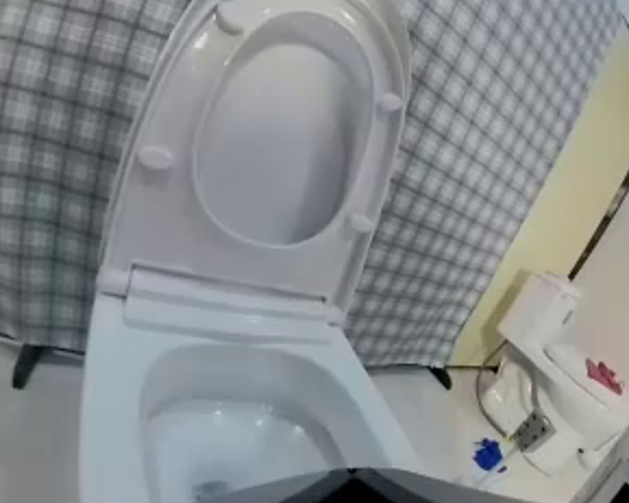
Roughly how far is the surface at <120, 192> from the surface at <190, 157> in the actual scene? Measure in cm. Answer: 9.0 cm
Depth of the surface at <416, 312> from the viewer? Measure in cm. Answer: 111.3 cm
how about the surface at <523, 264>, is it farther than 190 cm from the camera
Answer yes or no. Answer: no
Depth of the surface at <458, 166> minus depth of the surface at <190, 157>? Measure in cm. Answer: 51.6 cm
